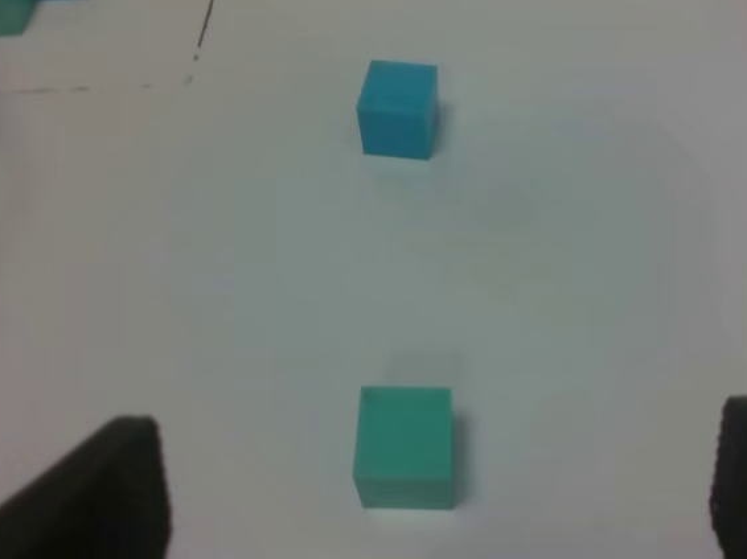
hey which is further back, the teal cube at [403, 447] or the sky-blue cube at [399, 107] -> the sky-blue cube
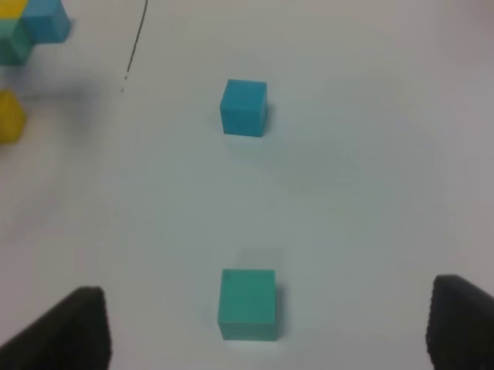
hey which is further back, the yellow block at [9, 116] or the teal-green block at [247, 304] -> the yellow block
